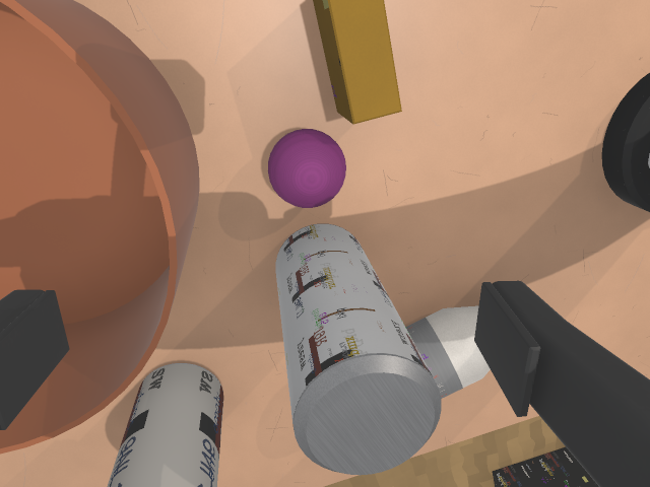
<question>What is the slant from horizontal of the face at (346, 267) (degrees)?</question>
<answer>about 90°</answer>
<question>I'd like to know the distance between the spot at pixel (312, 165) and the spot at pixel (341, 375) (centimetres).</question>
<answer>about 10.5 centimetres</answer>
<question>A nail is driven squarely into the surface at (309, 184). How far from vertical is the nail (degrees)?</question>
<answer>about 8°</answer>
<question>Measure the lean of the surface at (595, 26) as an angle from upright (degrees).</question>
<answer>about 90°</answer>
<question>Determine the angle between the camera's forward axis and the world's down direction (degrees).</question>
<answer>about 24°</answer>
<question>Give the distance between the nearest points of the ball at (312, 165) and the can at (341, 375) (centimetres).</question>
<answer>about 1.7 centimetres</answer>
